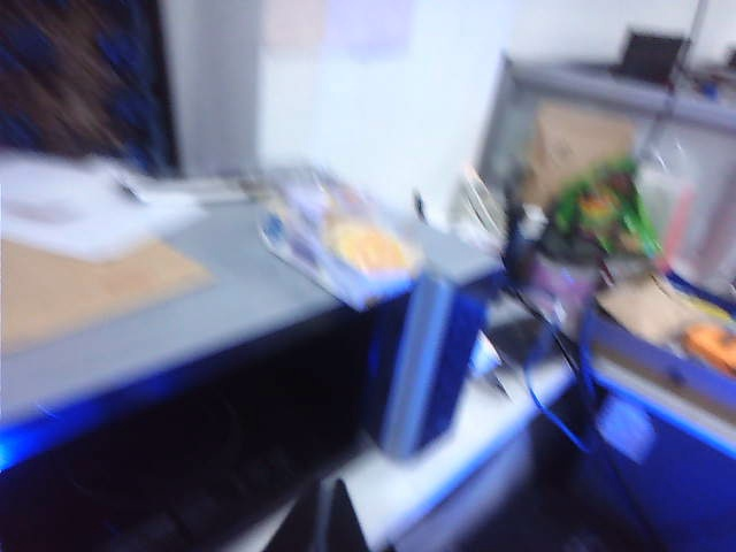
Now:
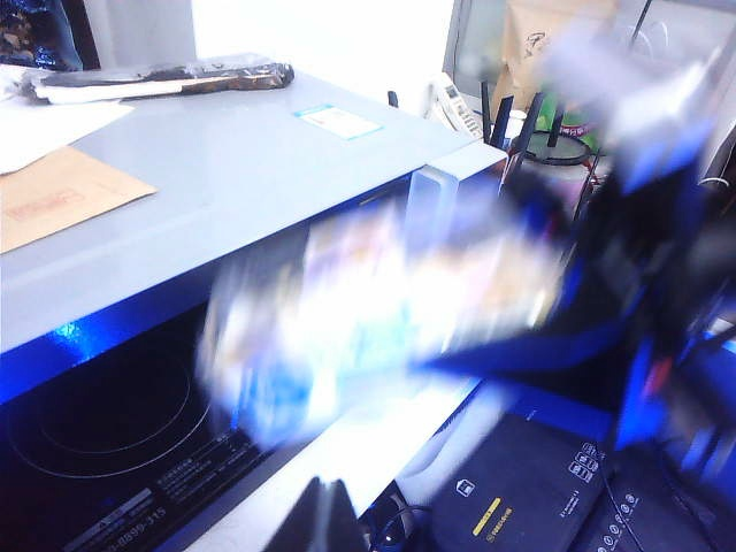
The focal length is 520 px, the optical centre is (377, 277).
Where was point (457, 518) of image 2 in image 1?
out of view
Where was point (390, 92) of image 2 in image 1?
[416, 194]
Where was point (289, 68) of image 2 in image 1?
[330, 179]
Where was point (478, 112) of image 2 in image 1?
[504, 209]
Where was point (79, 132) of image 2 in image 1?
[161, 227]
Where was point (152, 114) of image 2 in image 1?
[217, 214]
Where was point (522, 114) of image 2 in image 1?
[543, 216]
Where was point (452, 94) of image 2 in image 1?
[481, 193]
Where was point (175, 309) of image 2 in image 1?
[216, 373]
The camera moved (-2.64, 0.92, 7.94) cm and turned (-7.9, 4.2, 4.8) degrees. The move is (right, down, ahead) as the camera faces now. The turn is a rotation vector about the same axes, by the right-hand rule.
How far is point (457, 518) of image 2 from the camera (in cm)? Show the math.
Match in image 1: out of view, so can't triangulate
Depth ≈ 70.3 cm
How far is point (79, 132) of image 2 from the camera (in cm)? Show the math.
Match in image 1: (161, 227)
Lens distortion: small
Corrected for the turn = (161, 227) rotated by (7.9, -4.2, -4.8) degrees = (103, 171)
Parallax in y = 171 - 132 = 39 px
Pixels from centre = 171 - 277 = -106 px
Depth = (focal length × move down - pixels from centre × move ahead) / parallax = (520 × 0.92 - (-106) × 7.94) / 39 = (478.4 - (-841.64)) / 39 = 1320.04 / 39 = 33.8 cm
